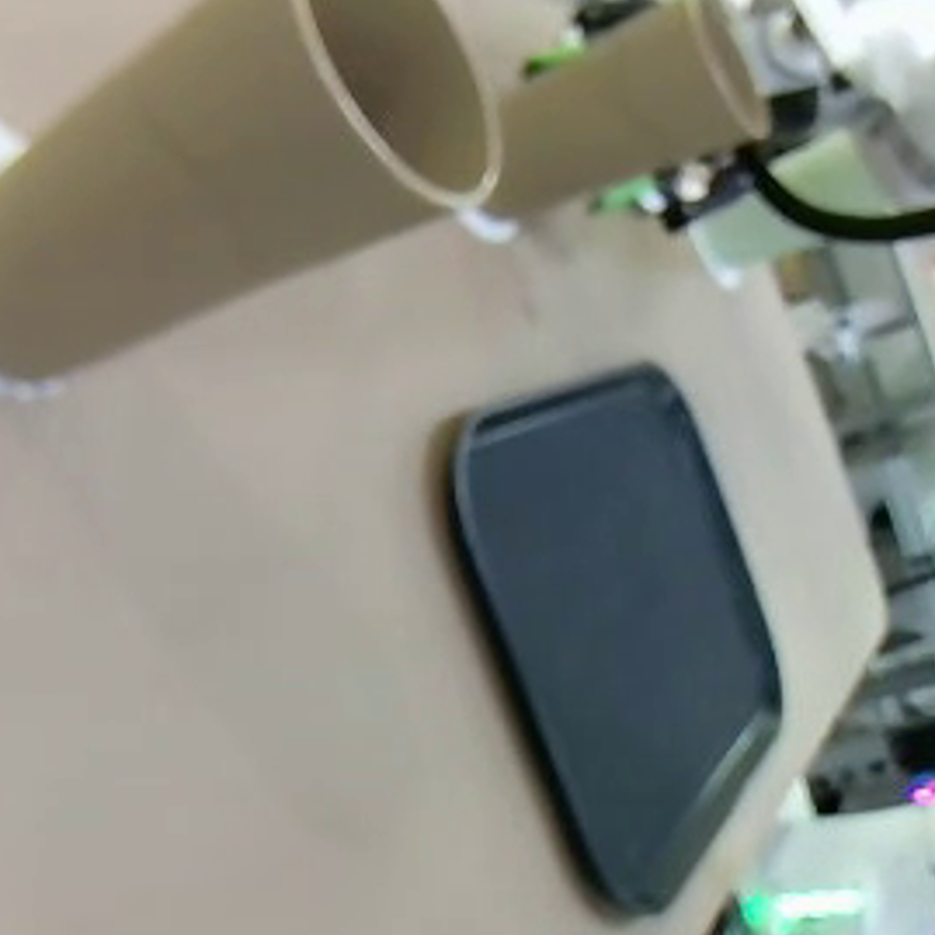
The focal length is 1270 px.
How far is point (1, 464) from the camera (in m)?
0.355
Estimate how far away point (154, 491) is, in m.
0.412
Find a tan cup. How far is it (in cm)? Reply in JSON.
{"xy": [307, 116], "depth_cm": 27.1}
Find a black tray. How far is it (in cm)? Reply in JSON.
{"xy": [603, 557], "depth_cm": 69.5}
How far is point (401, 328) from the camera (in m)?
0.576
